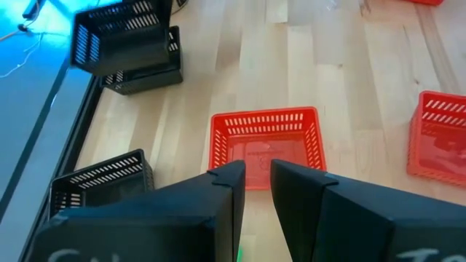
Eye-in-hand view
> Would cropping away the left half of the photo leave the black basket near [115, 179] in it?
no
> Which way should a virtual pan shift the view, left or right, so that the black basket near [115, 179] drifts toward the edge?
right
